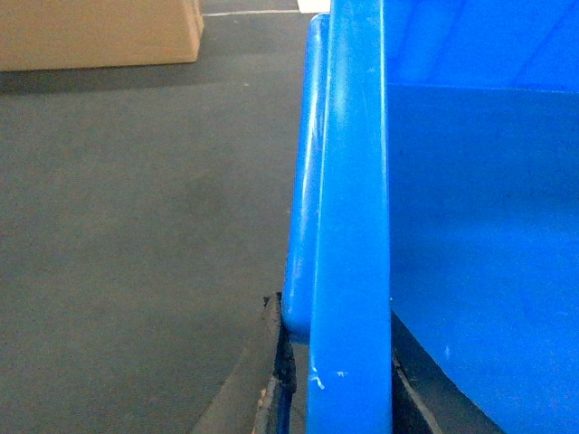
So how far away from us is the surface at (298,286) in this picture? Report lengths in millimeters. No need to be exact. 78 millimetres.
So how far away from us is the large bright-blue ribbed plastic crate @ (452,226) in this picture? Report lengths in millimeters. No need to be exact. 253 millimetres.
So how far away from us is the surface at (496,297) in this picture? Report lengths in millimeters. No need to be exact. 231 millimetres.
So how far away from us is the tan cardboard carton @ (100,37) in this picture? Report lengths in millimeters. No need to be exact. 703 millimetres.
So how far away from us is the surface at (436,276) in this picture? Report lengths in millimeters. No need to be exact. 237 millimetres.
